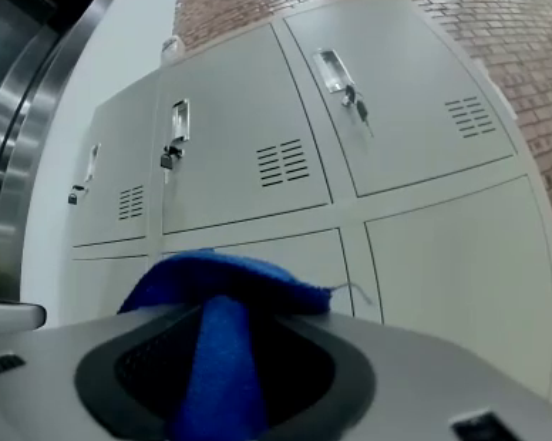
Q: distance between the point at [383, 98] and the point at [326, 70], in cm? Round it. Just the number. 10
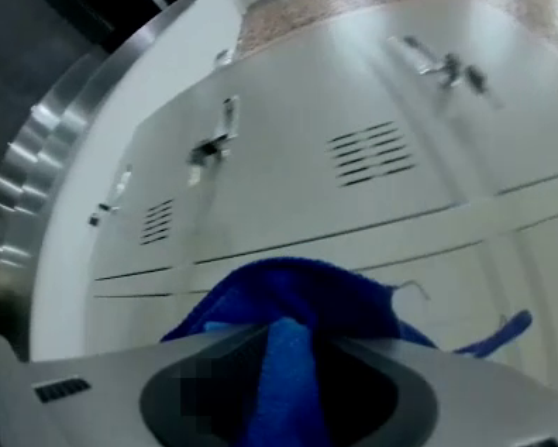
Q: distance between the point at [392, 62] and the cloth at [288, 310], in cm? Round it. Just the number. 29
